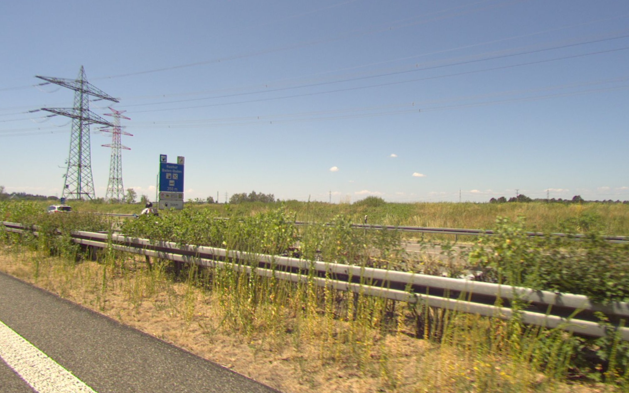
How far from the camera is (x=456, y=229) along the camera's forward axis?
22302 millimetres

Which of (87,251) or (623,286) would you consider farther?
(87,251)

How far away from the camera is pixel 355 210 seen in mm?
32199

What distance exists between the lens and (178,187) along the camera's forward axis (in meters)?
47.9

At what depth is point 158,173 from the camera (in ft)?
151

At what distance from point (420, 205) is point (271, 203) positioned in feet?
52.4

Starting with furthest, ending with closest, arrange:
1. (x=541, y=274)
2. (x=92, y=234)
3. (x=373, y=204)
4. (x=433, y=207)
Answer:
(x=373, y=204) → (x=433, y=207) → (x=92, y=234) → (x=541, y=274)

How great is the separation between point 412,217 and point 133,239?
75.6 feet

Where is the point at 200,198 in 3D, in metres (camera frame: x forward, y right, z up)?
(8.04, -2.22, -0.04)

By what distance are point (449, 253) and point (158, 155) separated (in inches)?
1793

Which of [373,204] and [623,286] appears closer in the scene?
[623,286]

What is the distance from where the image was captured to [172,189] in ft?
155

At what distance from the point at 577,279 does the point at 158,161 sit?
4700 cm

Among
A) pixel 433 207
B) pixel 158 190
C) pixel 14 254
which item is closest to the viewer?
pixel 14 254

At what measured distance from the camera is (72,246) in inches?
400

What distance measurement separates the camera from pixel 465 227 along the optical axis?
2534 centimetres

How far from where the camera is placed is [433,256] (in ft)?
14.6

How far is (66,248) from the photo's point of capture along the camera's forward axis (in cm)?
974

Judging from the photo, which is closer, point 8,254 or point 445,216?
point 8,254

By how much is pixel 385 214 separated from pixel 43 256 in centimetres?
2242

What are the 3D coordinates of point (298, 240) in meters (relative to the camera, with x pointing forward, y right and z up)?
(5.98, -0.22, -0.62)

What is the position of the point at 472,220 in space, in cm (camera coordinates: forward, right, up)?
(2590, 986, -146)

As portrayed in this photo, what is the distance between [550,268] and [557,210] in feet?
77.4
